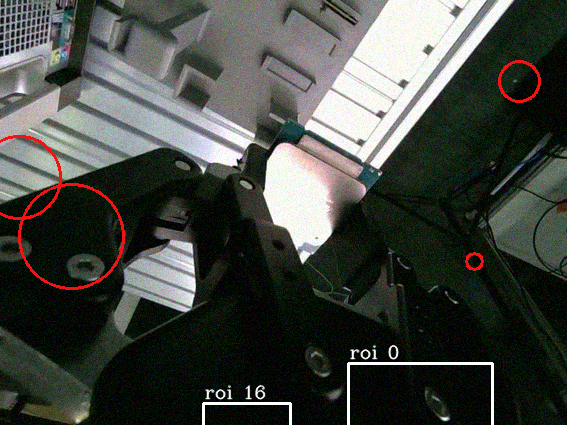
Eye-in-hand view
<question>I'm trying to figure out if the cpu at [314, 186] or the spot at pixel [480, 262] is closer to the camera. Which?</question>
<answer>cpu at [314, 186]</answer>
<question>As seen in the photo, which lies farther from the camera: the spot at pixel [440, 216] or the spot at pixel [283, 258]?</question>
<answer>spot at pixel [440, 216]</answer>
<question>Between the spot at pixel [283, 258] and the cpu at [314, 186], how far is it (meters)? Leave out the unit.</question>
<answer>0.066</answer>
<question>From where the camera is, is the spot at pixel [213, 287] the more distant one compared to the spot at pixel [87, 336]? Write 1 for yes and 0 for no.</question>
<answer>1</answer>
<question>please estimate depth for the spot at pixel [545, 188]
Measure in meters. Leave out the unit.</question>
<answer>1.238</answer>
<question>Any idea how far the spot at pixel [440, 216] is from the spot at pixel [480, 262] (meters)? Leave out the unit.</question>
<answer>0.424</answer>
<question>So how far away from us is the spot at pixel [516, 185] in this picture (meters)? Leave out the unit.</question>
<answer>1.236</answer>
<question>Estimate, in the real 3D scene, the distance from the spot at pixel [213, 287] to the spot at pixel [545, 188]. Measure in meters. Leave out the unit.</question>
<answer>1.492</answer>
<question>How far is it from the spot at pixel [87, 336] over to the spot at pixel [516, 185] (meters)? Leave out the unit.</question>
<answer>1.462</answer>
